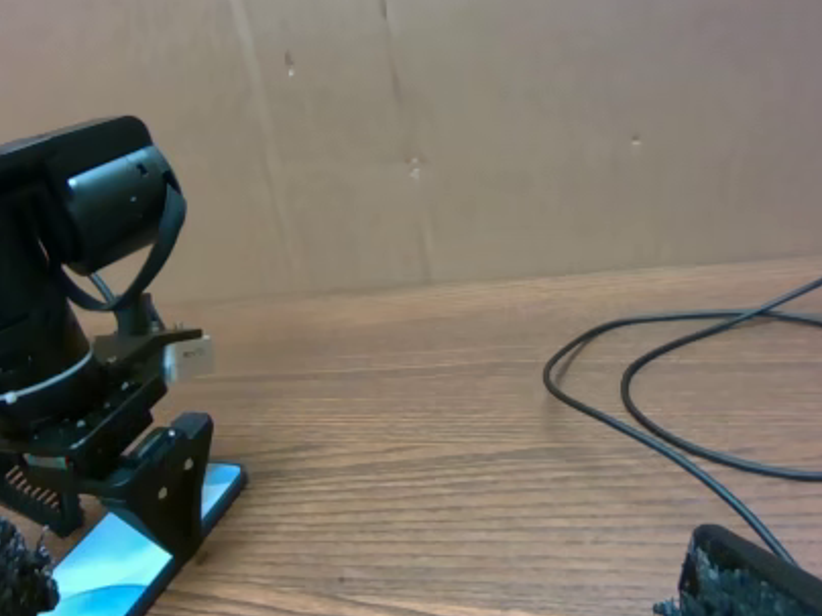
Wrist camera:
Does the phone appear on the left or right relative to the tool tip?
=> left
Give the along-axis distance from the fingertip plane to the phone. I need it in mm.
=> 199
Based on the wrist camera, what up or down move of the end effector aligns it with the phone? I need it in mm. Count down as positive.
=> 210
